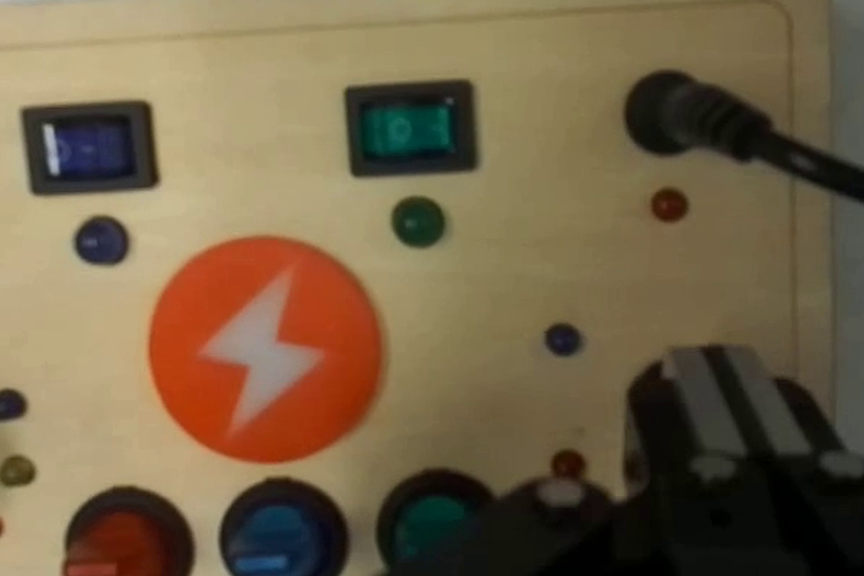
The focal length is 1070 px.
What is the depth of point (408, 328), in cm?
19.0
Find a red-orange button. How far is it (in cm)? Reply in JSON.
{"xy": [268, 325], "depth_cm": 19.0}
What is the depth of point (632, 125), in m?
0.179
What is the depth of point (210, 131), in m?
0.185
